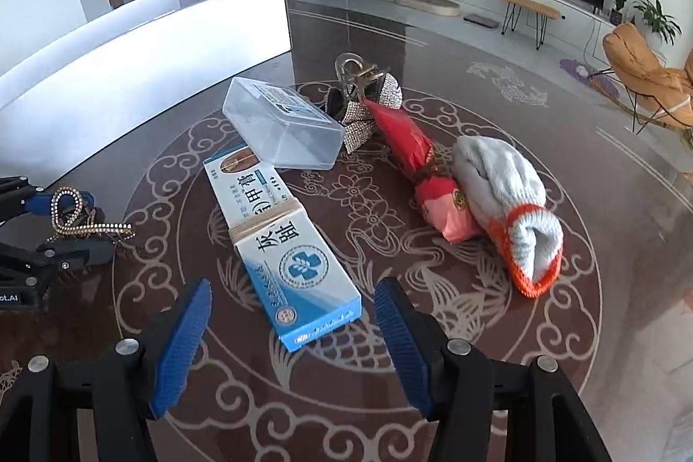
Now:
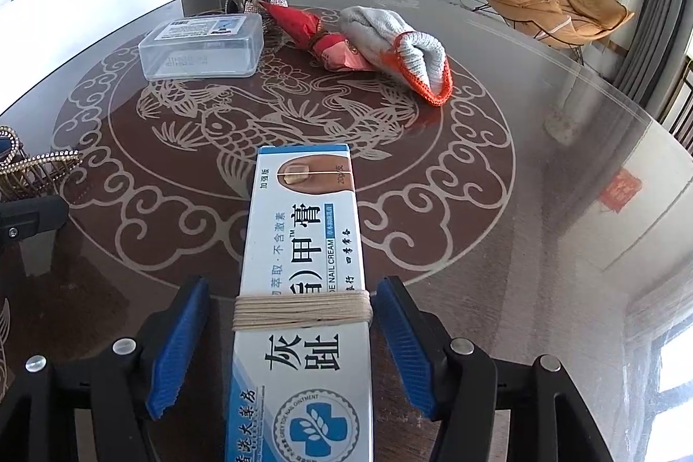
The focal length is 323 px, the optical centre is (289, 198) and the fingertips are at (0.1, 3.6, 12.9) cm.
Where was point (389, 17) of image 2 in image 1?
[510, 171]
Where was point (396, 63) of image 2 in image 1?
[502, 244]
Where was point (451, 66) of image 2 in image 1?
[565, 233]
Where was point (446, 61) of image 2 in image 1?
[561, 245]
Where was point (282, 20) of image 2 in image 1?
[388, 137]
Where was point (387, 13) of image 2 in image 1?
[509, 162]
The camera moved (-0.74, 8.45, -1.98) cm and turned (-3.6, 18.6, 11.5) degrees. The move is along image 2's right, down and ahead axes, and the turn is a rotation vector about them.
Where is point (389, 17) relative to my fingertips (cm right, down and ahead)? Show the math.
Same point in image 1: (510, 171)
Lens distortion: too large to triangulate
Depth by eye ~ 19.6 cm
Right of the camera ~ 7.1 cm
Down from the camera ~ -12.9 cm
Offset = (right, down, depth) - fingertips = (7.1, -12.9, 19.6) - (0.1, 3.6, 12.9) = (7.0, -16.5, 6.7) cm
Between the fingers? no
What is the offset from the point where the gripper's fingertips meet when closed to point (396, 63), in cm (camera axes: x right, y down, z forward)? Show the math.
Same point in image 1: (502, 244)
Lens distortion: too large to triangulate
Depth by eye ~ 19.1 cm
Right of the camera ~ 7.0 cm
Down from the camera ~ -8.8 cm
Offset = (right, down, depth) - fingertips = (7.0, -8.8, 19.1) - (0.1, 3.6, 12.9) = (6.9, -12.4, 6.2) cm
Between the fingers? no
